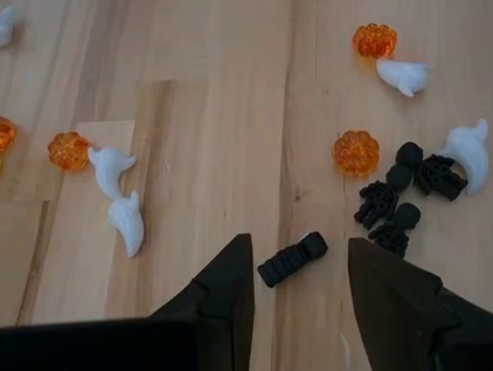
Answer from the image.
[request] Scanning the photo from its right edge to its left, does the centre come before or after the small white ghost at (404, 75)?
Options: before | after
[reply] after
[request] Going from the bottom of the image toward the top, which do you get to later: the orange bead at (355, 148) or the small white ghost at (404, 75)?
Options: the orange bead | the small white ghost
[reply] the small white ghost
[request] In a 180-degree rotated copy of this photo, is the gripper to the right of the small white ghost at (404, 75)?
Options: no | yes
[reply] yes
